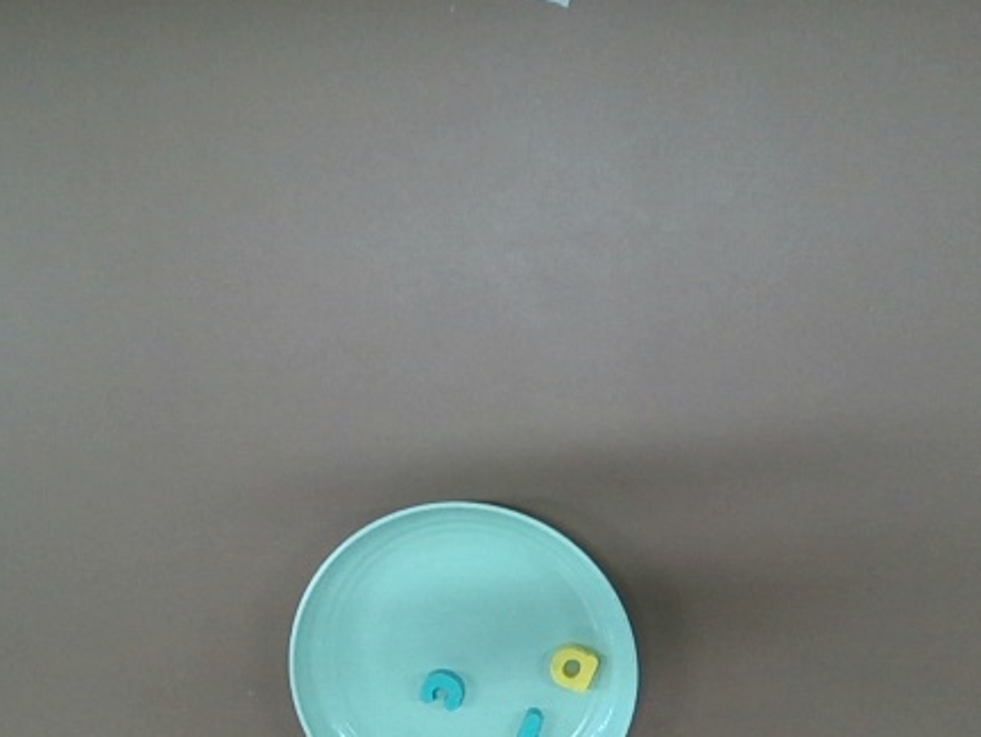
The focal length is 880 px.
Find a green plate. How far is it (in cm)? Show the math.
Pixel: (467, 590)
Opposite edges: (291, 668), (637, 668)
Size in pixels = 637 - 291 = 346 px
True size ≈ 19.7 cm
Depth = focal length × true size / size in pixels = 880 × 19.7 / 346 = 50.1 cm
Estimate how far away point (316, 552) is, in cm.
51.4
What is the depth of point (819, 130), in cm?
45.7
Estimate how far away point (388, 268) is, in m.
0.484
